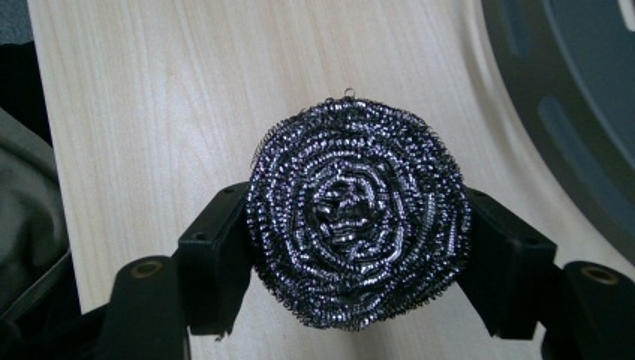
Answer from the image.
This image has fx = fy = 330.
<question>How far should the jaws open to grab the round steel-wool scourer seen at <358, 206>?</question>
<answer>approx. 45 millimeters</answer>
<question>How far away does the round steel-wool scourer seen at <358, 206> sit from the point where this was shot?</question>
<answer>approx. 63 millimeters</answer>
